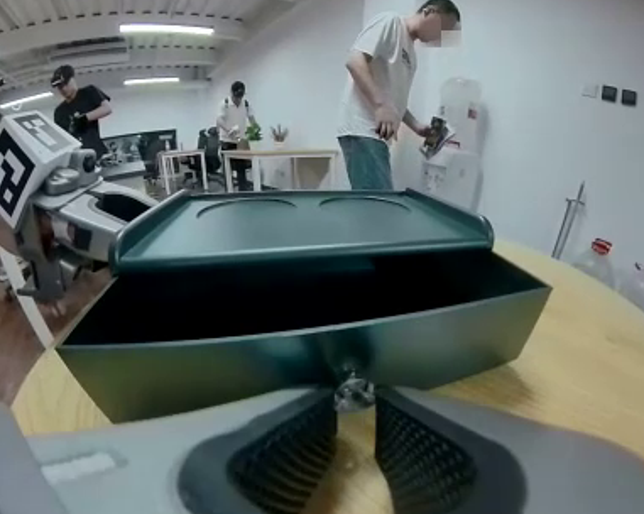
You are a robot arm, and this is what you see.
Query: Guess how far the point at <137, 244> is from the lens. Answer in inches. Just the number.
Result: 5.6
Query: Give me the depth of the point at <281, 60>. Answer in inches. Just the number.
Result: 111.7
Query: Which of these two is further from the camera: the point at <141, 129>, the point at <534, 125>?
Result: point at <141, 129>
Query: Looking at this photo, is the point at <460, 232> or the point at <431, 213> farther from where the picture was taken?
Result: point at <431, 213>
Query: Need depth of the point at <381, 146> from the camera. Answer in inches. Just the number.
Result: 44.4
